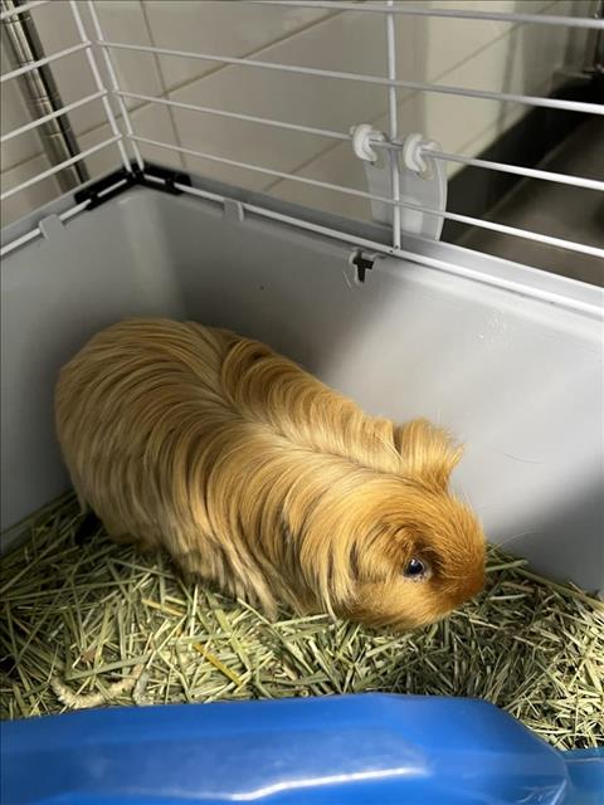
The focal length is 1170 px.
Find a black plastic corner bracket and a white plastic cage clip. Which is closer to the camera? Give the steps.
Black plastic corner bracket: at (131, 181), depth ≈ 74.4 cm
White plastic cage clip: at (410, 180), depth ≈ 61.4 cm
Depths: 61.4 < 74.4
Closer: white plastic cage clip
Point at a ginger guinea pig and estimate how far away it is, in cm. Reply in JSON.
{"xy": [263, 474], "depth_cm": 60.2}
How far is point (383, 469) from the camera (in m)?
0.59
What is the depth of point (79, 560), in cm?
72.8
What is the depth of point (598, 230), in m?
0.89
